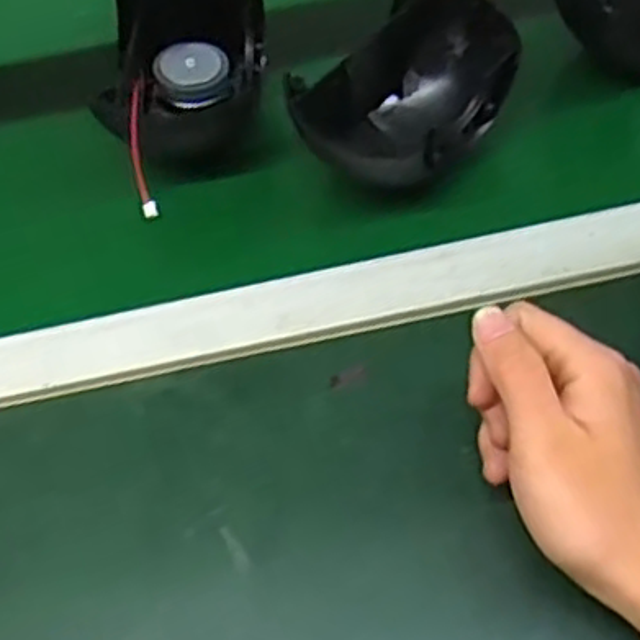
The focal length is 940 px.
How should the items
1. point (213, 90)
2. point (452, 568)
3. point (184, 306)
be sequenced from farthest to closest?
point (213, 90)
point (184, 306)
point (452, 568)

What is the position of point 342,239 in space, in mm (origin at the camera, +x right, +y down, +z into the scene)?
(16, -56, 653)

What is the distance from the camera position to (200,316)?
50.3cm

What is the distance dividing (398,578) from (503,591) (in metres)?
0.046

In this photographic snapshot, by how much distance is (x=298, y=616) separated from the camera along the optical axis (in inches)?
16.16

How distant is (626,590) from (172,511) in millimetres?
207

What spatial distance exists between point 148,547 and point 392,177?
0.229 m

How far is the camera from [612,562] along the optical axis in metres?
0.347

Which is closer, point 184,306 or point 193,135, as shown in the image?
point 184,306

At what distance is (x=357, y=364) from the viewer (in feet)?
1.547

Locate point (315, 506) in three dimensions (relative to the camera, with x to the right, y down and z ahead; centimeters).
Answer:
(-0.2, 8.7, 43.6)

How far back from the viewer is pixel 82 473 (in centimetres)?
45.6

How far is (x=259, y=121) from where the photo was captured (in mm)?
568

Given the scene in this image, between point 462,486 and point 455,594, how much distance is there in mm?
48

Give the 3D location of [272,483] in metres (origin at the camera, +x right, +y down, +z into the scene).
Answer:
(-0.022, 0.077, 0.446)

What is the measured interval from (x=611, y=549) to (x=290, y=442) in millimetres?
167

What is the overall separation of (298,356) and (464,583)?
0.142 m

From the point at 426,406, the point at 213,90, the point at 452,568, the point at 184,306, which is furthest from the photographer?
the point at 213,90

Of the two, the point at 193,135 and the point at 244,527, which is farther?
the point at 193,135

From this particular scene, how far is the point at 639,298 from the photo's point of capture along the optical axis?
468 millimetres

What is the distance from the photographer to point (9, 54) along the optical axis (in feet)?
3.697

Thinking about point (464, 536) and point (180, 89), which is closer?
point (464, 536)

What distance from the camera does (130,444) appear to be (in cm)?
46.1
